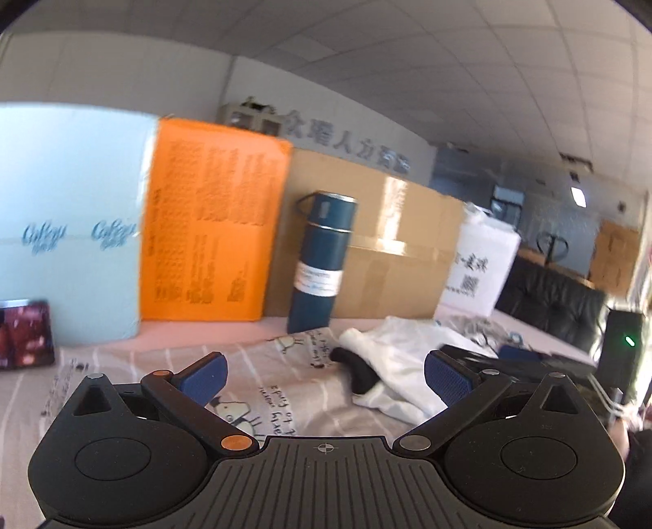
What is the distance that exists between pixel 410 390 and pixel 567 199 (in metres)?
5.966

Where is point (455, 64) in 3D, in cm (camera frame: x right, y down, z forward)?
(130.3, -218.8, 231.5)

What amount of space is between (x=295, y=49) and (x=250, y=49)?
1.973 ft

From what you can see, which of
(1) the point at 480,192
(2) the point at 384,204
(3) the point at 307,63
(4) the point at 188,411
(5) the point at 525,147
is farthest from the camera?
(1) the point at 480,192

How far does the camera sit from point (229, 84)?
315.2 cm

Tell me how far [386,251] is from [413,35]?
2.713m

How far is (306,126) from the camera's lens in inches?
157.49

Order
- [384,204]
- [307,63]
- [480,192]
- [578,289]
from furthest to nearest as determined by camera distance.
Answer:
[480,192]
[307,63]
[578,289]
[384,204]

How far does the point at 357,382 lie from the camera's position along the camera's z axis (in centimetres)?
32.3

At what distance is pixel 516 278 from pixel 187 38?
417.1 centimetres

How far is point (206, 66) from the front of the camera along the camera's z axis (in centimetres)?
292.0

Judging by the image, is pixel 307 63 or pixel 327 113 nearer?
pixel 307 63

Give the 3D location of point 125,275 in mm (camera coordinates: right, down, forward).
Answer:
(-239, -6, 304)

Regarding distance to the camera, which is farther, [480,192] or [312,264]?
[480,192]

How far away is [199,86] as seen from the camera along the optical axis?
2.999 m

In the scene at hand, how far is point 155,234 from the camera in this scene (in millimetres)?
358

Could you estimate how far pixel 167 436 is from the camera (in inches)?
2.26

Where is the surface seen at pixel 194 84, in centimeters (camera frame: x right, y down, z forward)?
(-164.4, -242.7, 294.6)

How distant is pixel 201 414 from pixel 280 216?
15.57 inches

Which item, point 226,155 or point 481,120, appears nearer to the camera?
point 226,155

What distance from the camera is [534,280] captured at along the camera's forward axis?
1.461m

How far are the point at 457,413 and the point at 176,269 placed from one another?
40.3 cm

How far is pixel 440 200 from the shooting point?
572mm
